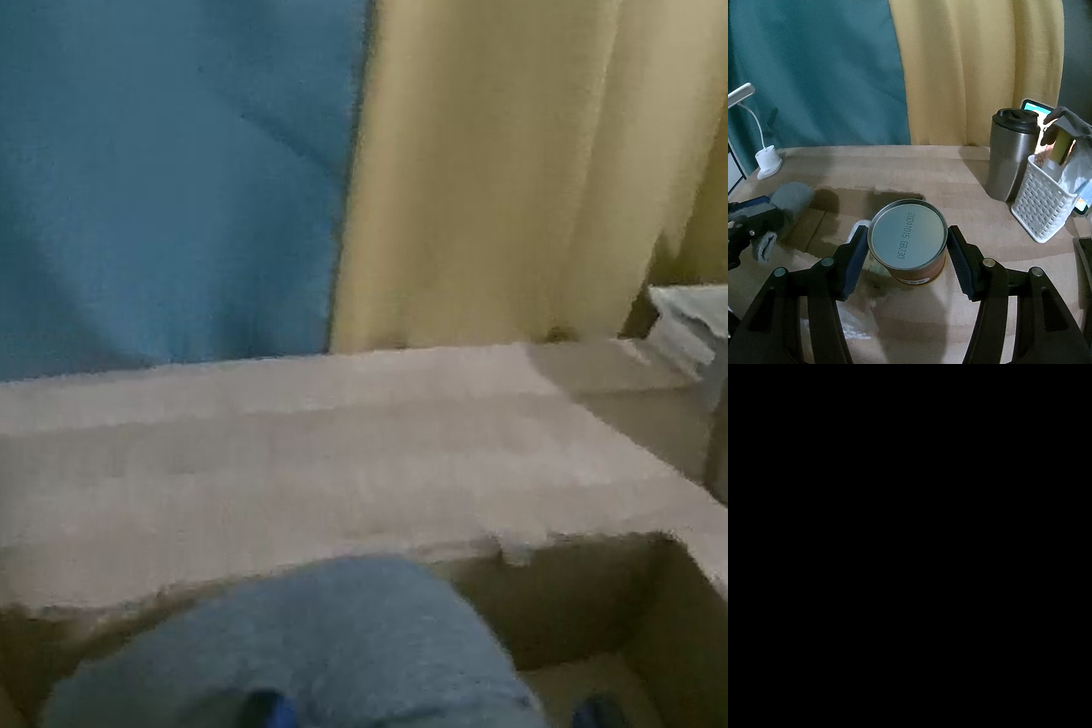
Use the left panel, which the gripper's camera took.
Give me the range from the camera to the point at (x=228, y=263).
A: 0.467 m
B: 1.334 m
C: 0.662 m
D: 0.940 m
Answer:
A
Give me the range from the camera to the open cardboard box located at (x=718, y=649).
A: 0.460 m
B: 0.235 m
Answer:
B
Give me the range from the camera to the grey knitted cloth located at (x=385, y=717).
A: 0.049 m
B: 0.023 m
C: 0.104 m
Answer:
C
Give me the range from the camera to the point at (x=254, y=81).
A: 0.402 m
B: 0.266 m
Answer:
A
Give me the range from the camera to the point at (x=74, y=536).
A: 0.344 m
B: 0.198 m
Answer:
A
Give me the range from the camera to the point at (x=596, y=505).
A: 0.394 m
B: 0.184 m
Answer:
A
